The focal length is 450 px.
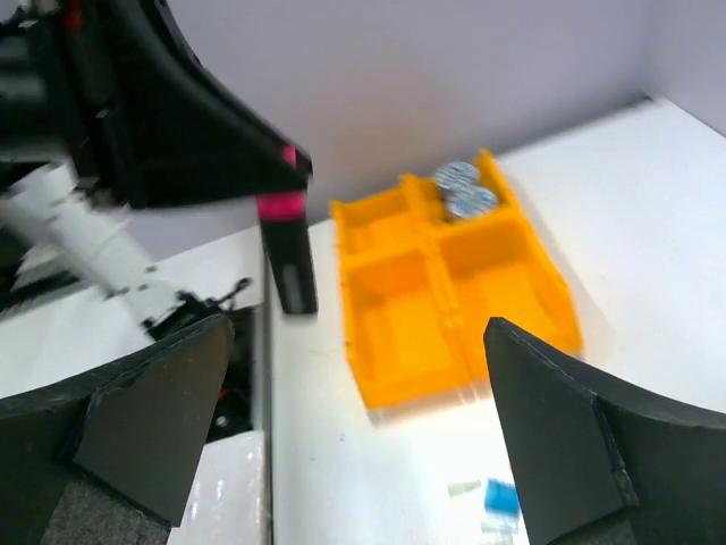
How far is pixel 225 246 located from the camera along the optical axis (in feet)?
2.62

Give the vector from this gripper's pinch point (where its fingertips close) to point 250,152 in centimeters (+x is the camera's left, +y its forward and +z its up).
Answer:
(5.6, 7.5, 7.8)

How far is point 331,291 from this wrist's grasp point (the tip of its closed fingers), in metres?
0.51

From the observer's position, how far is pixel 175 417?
109 millimetres

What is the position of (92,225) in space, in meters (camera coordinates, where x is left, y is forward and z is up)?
(0.299, 0.471, 0.047)

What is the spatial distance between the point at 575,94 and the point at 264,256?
58.9cm

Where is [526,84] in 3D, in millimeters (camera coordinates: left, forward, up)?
(-250, 717, 299)

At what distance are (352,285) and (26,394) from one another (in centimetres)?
48.4

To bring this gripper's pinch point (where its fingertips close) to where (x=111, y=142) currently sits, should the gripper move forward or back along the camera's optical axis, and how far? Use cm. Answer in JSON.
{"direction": "forward", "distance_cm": 5.0}

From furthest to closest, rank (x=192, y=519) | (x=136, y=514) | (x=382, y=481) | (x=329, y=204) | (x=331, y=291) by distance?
1. (x=329, y=204)
2. (x=331, y=291)
3. (x=192, y=519)
4. (x=382, y=481)
5. (x=136, y=514)

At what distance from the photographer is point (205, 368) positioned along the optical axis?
12.9 cm

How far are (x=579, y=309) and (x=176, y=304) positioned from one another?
464 mm

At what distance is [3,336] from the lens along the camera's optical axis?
0.84 meters

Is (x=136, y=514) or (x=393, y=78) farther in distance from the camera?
(x=393, y=78)

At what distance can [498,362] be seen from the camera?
0.440 ft

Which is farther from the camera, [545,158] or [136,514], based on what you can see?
[545,158]

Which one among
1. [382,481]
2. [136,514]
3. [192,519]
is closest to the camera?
[136,514]

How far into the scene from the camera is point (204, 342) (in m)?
0.13

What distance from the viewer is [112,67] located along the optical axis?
191 mm

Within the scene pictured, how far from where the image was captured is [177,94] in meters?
0.20

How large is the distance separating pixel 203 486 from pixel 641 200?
25.94 inches

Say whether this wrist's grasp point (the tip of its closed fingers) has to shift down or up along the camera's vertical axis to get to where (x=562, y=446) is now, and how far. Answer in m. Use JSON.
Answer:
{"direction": "down", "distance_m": 0.017}

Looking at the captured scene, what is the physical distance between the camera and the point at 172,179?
22.2 cm

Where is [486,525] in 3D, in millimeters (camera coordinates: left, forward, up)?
(-104, 404, -234)

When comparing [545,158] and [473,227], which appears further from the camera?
[545,158]
